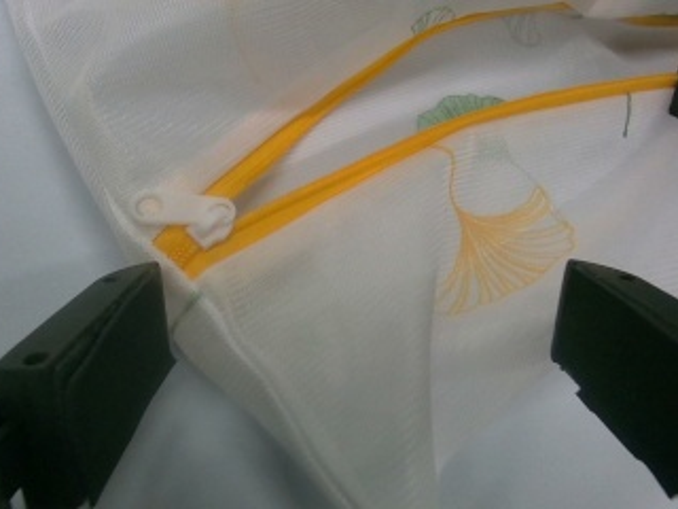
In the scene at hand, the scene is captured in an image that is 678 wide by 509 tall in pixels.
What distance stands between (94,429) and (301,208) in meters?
0.065

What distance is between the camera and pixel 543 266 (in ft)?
0.447

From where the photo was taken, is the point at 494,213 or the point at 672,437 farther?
the point at 494,213

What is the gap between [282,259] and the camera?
103mm

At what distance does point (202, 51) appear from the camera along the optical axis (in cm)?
10.9

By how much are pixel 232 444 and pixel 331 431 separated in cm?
2.3

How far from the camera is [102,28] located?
4.16 inches

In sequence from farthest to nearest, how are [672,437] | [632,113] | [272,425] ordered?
[632,113], [272,425], [672,437]

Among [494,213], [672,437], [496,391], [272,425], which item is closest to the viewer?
[672,437]

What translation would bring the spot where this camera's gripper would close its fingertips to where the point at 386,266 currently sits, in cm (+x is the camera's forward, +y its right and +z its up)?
(0.1, 0.7, 0.4)

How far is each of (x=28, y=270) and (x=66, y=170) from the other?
0.085 feet

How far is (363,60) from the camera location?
0.458 feet

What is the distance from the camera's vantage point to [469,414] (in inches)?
4.29

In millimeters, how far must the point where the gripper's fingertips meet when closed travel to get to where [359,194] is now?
24

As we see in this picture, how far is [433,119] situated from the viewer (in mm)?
147

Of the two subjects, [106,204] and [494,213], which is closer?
[106,204]

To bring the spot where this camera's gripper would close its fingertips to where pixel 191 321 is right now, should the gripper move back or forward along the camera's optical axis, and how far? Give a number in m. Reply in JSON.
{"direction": "back", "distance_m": 0.021}

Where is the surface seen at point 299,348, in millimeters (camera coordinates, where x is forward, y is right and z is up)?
(98, -8, -20)

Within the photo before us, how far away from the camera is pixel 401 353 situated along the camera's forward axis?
4.14 inches

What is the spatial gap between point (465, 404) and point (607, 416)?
0.115 feet

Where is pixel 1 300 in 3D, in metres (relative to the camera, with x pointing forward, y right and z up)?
(0.099, -0.076, -0.010)

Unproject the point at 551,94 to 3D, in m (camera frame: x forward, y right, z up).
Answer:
(0.170, 0.077, 0.058)

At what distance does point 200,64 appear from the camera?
0.357 ft

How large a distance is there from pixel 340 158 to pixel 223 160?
3.3 centimetres

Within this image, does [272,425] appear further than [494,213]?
No

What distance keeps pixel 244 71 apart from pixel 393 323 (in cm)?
7.3

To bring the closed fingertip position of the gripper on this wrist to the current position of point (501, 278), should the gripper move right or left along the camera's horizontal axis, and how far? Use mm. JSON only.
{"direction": "right", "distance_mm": 40}
